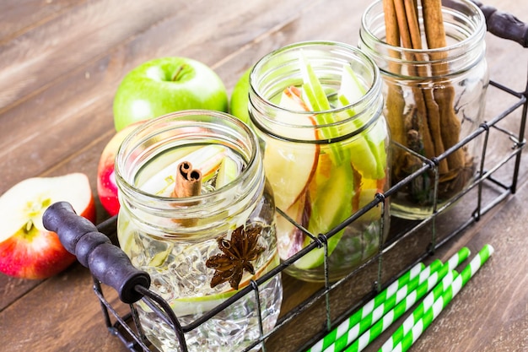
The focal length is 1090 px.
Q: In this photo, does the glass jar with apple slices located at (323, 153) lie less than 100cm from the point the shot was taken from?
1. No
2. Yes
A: 2.
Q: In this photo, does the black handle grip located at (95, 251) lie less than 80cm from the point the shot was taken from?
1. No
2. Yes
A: 2.
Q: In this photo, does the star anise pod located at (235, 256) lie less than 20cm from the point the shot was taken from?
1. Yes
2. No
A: 2.
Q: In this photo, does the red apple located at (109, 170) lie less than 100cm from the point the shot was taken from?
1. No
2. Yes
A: 2.
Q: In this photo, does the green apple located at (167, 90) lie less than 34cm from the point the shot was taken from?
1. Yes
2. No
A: 2.
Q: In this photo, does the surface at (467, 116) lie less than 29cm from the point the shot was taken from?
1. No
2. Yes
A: 1.
